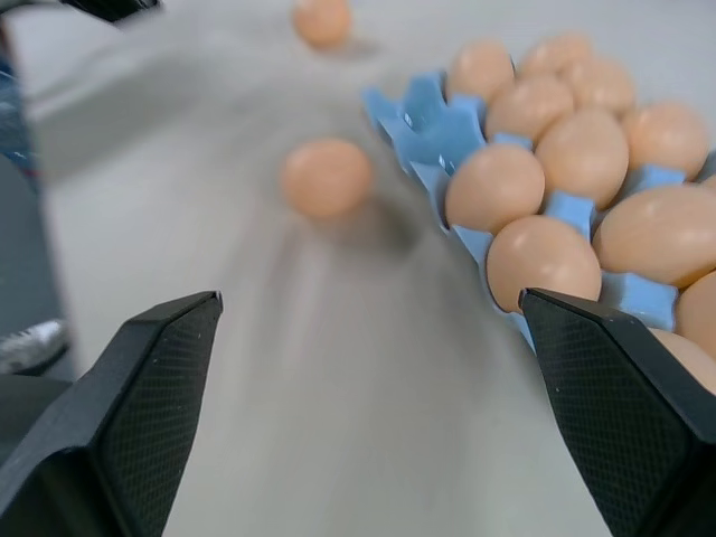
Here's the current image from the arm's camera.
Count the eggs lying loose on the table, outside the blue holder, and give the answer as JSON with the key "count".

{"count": 2}

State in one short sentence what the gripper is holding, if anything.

The gripper is open and isn't holding anything.

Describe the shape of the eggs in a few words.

Rounded ovals

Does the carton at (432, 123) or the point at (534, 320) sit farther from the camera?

the carton at (432, 123)

